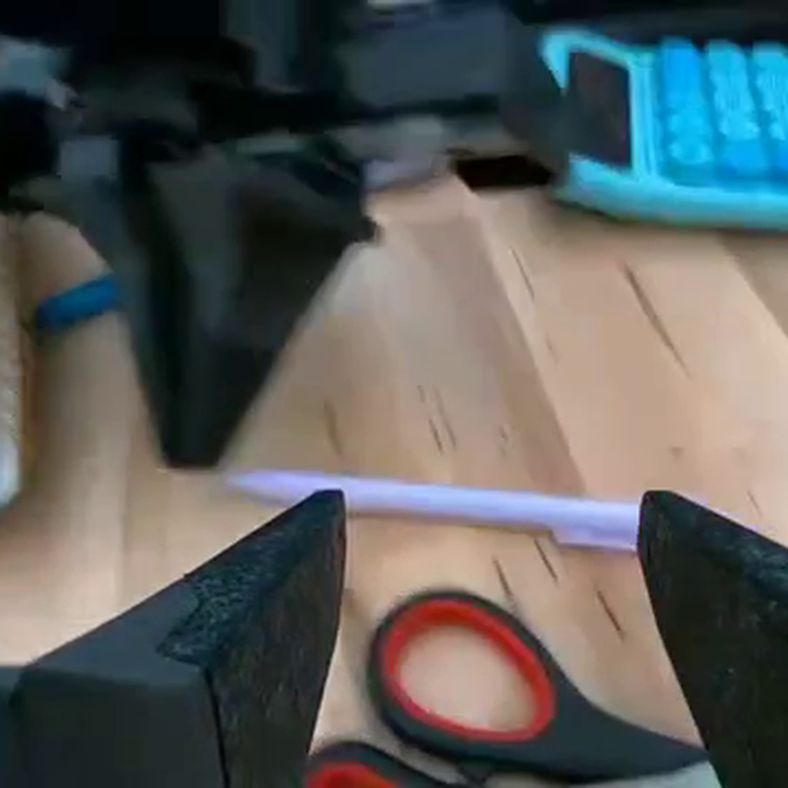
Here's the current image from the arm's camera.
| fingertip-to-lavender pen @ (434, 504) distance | 0.10m |
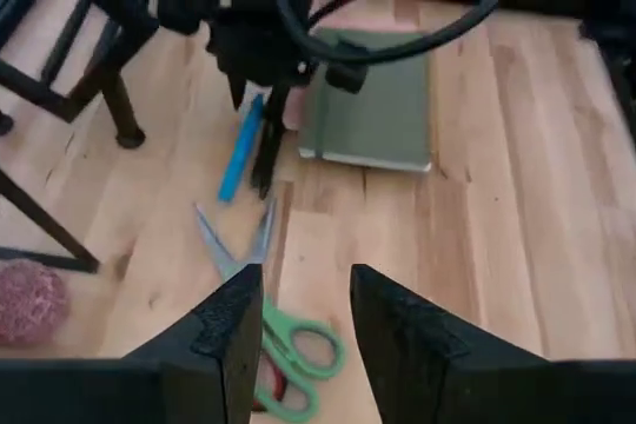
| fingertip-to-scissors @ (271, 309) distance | 0.20m |
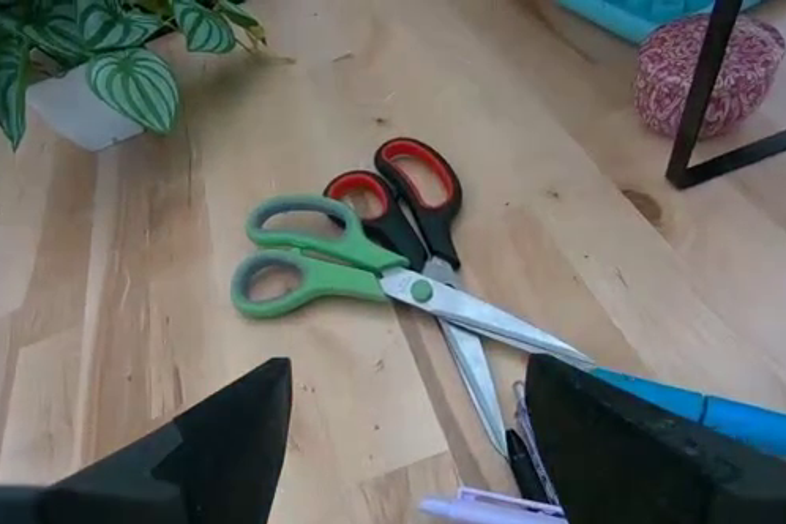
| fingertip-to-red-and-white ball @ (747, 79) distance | 0.24m |
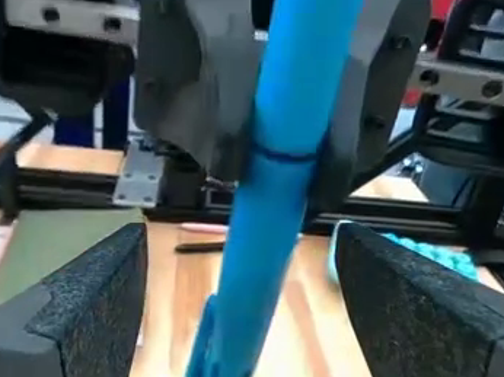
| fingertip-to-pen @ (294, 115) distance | 0.04m |
